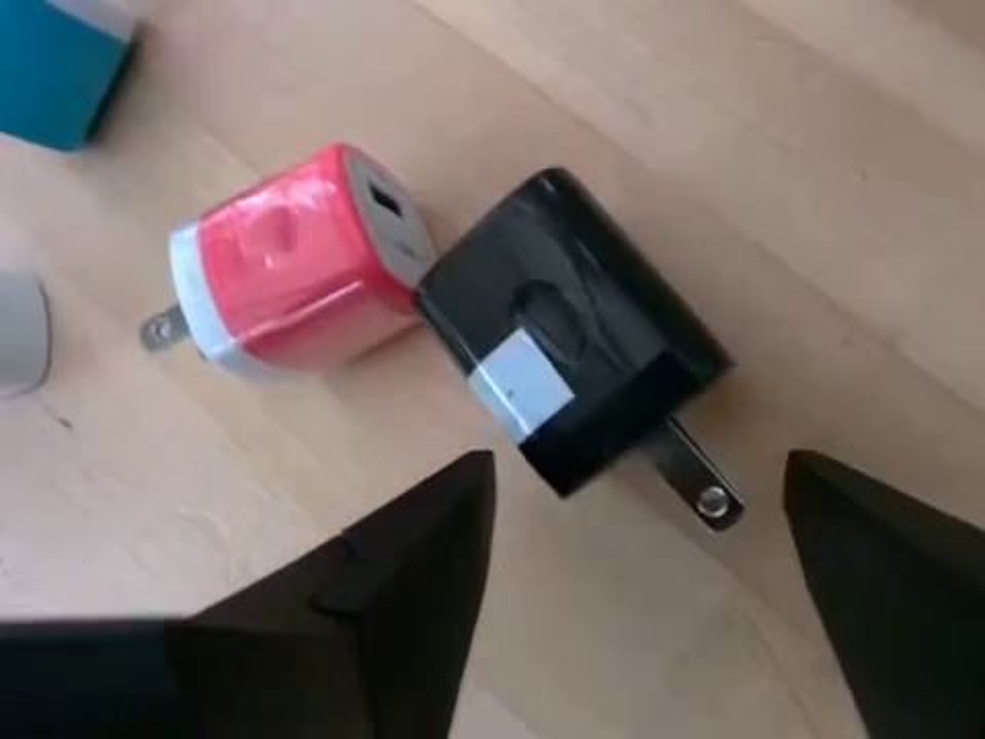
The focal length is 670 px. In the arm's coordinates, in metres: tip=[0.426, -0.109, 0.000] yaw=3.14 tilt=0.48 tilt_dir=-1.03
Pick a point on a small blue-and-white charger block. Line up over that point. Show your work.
Small blue-and-white charger block: pixel (27, 52)
Going straight down, the gripper lands at: (661, 472)
Error right in the image ≈ -0.119 m
Error up in the image ≈ 0.080 m
Image right, in the arm's axes = (cos(yaw), sin(yaw)) = (cos(3.14), sin(3.14)) = (-1.000, 0.002)
Image up, in the arm's axes = (-sin(yaw), cos(yaw)) = (-0.002, -1.000)
Move = error right × image right + error up × image up = -0.119 × (-1.000, 0.002) + 0.080 × (-0.002, -1.000) = (0.119, -0.080) m
Target = tip + move = (0.426, -0.109) + (0.119, -0.080) = (0.545, -0.189) m
Distance to move = √(0.119² + (-0.080)²) = 0.143 m
Lined up to begin with (within 0.02 m)? 0.143 ≥ 0.02, so no
